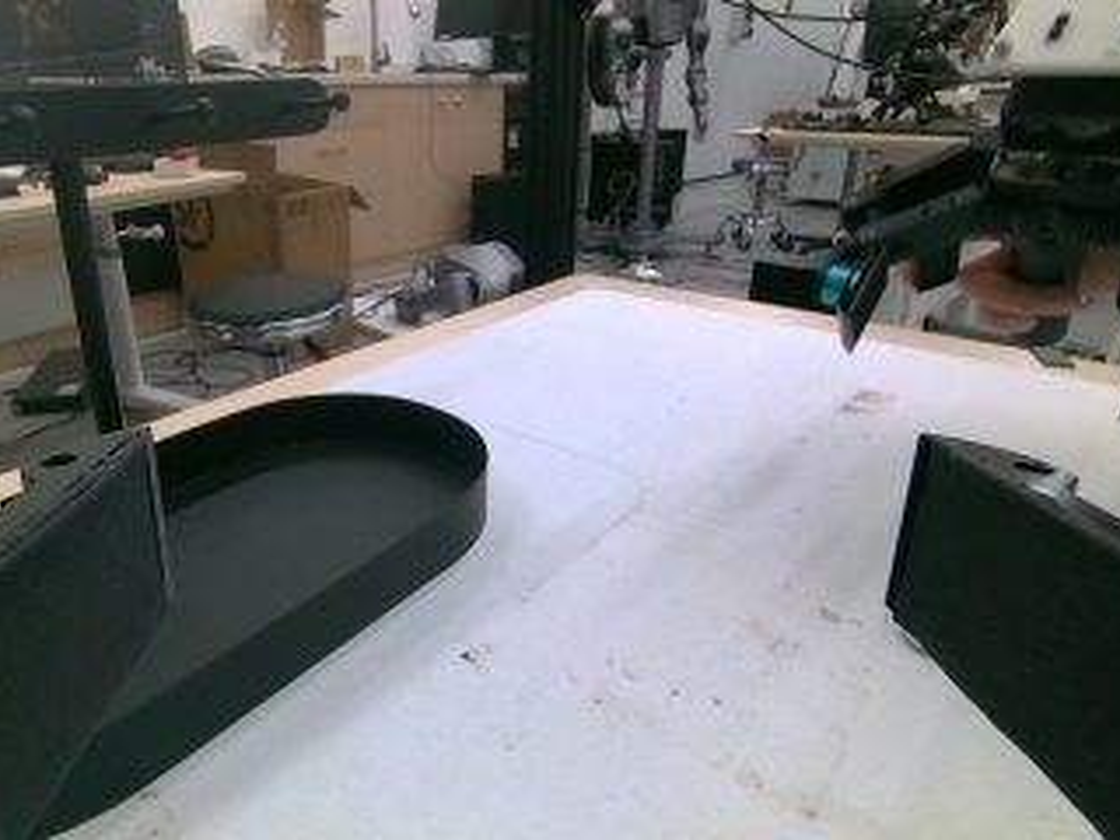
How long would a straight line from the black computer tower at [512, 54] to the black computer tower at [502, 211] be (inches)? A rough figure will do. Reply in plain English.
Close to 34 inches.

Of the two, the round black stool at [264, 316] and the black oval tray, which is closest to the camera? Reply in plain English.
The black oval tray, by the look of it.

